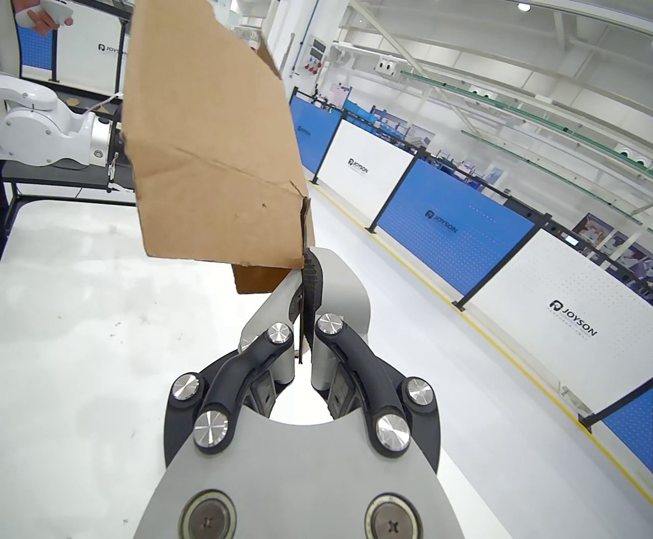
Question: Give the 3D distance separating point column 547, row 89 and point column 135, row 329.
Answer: ~17.5 feet

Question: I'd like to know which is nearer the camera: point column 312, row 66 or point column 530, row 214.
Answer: point column 530, row 214

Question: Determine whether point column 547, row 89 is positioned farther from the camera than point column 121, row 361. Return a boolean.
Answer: true

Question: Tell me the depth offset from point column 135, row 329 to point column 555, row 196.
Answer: ~9.3 feet

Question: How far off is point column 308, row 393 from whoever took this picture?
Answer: ~1.3 feet

